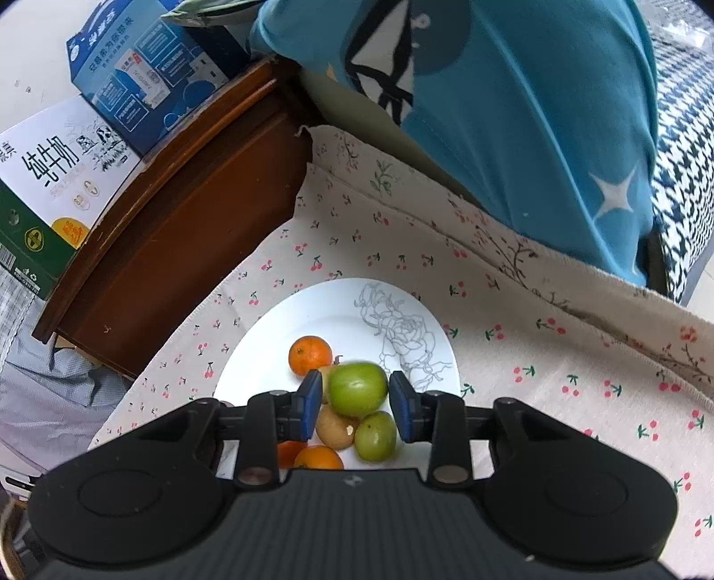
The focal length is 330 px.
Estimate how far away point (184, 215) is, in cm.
33.0
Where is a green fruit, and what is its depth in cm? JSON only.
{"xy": [355, 385], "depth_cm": 14.1}
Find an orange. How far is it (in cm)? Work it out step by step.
Location: (308, 353)
Opposite edges: (288, 362), (328, 345)
Apparent size = √((328 - 288)² + (362 - 345)²) = 43 px
Physical size ≈ 3.1 cm
Depth = focal length × physical size / apparent size = 330 × 3.1 / 43 = 23.8 cm
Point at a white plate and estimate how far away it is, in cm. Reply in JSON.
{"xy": [373, 321], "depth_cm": 23.6}
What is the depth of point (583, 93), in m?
0.06
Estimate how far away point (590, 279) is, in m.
0.12
